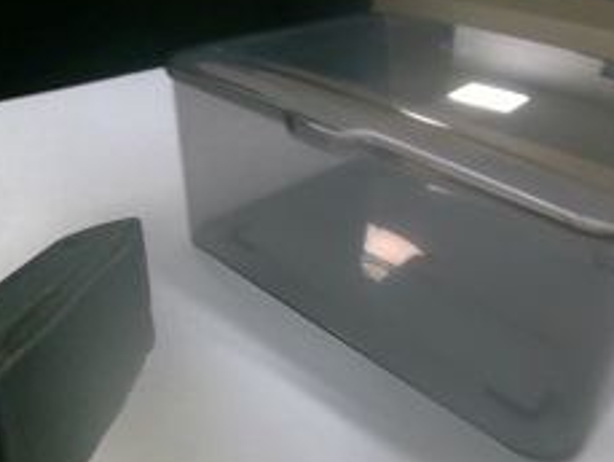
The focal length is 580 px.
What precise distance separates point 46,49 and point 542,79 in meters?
1.060

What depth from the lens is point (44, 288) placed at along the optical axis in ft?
0.240

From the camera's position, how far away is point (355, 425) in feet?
0.732

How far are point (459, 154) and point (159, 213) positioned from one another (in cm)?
21.7

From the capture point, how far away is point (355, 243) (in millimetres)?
230

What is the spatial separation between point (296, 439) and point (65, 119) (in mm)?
359

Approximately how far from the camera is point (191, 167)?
0.299 metres

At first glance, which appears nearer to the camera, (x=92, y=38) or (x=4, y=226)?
(x=4, y=226)

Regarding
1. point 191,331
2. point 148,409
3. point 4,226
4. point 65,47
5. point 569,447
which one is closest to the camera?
point 569,447

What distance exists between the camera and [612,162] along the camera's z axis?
0.180m

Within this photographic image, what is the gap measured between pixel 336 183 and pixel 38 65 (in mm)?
1037

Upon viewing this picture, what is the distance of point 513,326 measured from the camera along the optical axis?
0.188 metres

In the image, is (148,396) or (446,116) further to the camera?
(148,396)

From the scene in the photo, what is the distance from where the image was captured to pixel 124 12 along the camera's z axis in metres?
1.239

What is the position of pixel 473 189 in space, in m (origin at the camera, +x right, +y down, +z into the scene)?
(0.052, -0.013, 0.177)

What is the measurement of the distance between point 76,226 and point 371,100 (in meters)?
0.199

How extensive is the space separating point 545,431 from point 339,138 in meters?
0.127

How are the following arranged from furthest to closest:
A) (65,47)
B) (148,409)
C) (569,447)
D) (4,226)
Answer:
(65,47)
(4,226)
(148,409)
(569,447)

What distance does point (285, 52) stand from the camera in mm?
282

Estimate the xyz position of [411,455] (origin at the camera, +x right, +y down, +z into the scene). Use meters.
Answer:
(0.038, 0.080, 0.211)

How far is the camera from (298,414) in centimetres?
22.8

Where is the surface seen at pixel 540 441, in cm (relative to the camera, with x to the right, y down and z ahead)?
(8.4, 7.5, 20.3)

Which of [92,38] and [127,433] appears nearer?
[127,433]
